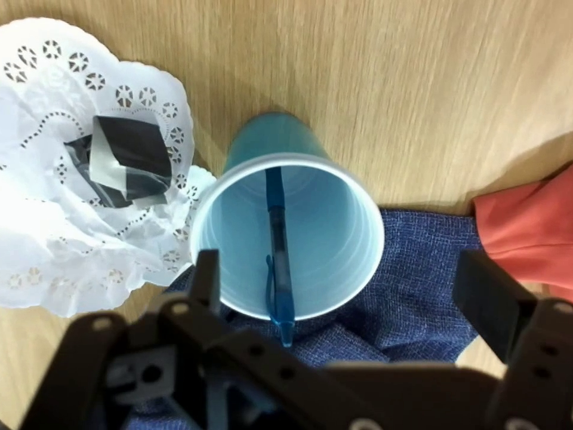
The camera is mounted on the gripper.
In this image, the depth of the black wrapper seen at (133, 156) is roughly 27.3 cm.
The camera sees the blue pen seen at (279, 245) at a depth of 26.1 cm.
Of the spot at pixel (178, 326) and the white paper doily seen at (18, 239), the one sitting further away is the white paper doily seen at (18, 239).
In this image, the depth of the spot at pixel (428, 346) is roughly 41.8 cm.
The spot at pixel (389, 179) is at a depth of 35.1 cm.
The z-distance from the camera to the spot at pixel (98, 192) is 30.0 cm.
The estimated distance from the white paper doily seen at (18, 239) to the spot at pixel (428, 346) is 36.2 cm.
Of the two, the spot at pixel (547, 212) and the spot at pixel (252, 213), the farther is the spot at pixel (547, 212).
